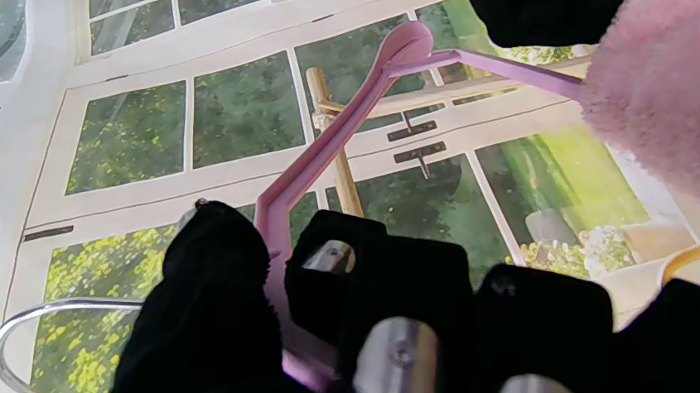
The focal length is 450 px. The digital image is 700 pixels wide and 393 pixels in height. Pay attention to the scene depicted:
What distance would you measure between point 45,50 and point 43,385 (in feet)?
1.928

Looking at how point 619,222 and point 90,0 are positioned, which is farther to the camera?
point 90,0

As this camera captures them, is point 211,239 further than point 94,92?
No

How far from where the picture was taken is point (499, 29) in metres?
0.181

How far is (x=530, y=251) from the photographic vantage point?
1.808ft

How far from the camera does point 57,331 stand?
1.730 ft

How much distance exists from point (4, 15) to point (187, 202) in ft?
1.952

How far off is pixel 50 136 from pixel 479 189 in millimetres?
644

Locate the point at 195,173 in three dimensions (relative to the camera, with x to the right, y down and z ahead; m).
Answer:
(-0.221, -0.033, 0.653)

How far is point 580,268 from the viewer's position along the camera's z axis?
0.536 m

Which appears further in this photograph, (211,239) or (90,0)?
(90,0)

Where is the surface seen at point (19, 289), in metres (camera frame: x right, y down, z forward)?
(-0.407, 0.116, 0.561)

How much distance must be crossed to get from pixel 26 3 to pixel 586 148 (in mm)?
1017

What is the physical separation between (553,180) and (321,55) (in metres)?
0.410

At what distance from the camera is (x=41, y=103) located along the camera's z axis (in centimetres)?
73.6

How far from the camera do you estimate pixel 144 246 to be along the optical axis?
589 millimetres

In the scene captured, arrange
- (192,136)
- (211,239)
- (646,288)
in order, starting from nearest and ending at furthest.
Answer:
(211,239), (646,288), (192,136)

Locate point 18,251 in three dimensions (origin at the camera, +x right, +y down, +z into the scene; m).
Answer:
(-0.430, 0.071, 0.592)

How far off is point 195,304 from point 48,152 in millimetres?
747

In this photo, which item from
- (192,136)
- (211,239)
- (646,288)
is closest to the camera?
(211,239)

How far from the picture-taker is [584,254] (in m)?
0.543

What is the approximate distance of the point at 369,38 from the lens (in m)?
0.753

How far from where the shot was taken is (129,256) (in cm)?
58.1
